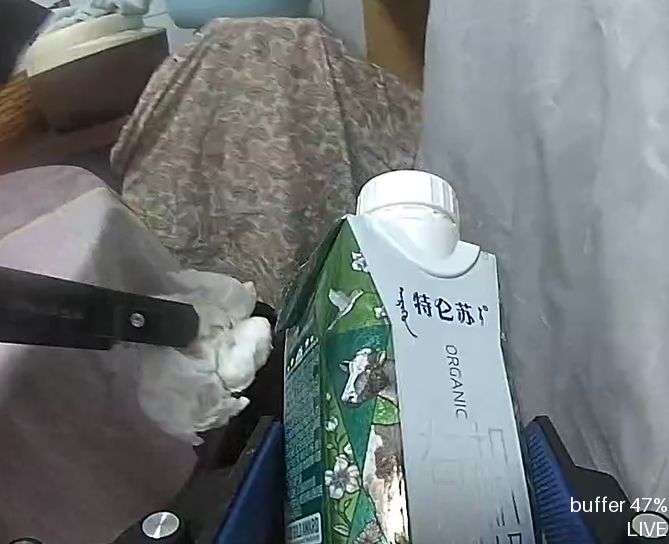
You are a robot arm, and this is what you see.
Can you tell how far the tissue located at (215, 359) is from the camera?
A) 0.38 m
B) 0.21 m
B
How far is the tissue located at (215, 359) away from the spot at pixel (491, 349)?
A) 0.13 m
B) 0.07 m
A
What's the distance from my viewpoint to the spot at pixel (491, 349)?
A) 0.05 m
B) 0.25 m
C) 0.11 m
C
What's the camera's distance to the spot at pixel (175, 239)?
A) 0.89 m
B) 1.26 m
A
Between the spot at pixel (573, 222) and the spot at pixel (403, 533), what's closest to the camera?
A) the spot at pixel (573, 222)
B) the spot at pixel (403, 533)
B
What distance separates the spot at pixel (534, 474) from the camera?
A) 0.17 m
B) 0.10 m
B
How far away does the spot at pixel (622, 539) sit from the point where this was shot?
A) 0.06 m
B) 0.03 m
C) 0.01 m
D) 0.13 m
A
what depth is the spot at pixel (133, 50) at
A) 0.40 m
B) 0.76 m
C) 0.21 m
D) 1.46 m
B
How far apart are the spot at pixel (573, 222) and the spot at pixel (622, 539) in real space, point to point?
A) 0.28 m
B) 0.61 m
A
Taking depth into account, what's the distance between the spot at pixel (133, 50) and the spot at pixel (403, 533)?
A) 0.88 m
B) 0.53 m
A
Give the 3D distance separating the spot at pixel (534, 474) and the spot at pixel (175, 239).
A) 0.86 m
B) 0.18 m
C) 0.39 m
A
